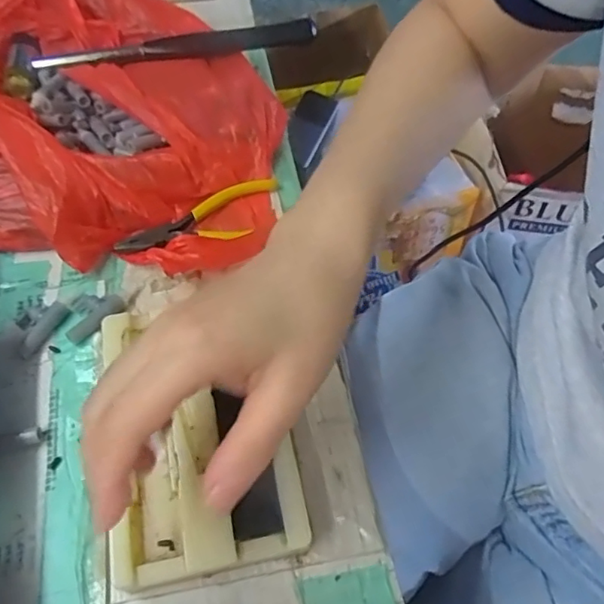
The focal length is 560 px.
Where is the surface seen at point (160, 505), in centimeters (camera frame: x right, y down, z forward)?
(-6.8, 9.7, 26.9)

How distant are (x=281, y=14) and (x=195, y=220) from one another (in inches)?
62.27

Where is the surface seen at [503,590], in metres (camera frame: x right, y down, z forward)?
(0.124, 0.177, 0.352)

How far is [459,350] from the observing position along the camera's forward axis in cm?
36.8

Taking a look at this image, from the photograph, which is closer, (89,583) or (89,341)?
(89,583)

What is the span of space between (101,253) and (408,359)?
208 millimetres

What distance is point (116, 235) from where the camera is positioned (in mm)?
357

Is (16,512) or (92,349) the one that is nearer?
(16,512)

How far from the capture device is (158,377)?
7.61 inches

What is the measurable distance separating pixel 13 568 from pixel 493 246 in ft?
1.242

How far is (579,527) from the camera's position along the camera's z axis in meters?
0.306

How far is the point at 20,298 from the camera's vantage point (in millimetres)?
339

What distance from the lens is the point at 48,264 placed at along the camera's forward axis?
0.354 metres

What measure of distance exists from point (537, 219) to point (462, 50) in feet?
1.787

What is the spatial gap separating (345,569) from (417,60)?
26.1 cm

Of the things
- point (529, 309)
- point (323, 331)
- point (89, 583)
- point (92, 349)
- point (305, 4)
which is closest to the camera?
point (323, 331)

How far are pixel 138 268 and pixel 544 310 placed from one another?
25.8cm

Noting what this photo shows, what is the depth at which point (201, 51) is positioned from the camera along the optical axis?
1.409 ft

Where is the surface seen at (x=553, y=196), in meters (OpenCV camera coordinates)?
(0.342, -0.144, 0.764)

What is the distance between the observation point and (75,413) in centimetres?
30.2

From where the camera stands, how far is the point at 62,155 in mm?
344

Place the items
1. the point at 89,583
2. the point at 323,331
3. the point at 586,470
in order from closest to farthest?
the point at 323,331 → the point at 89,583 → the point at 586,470
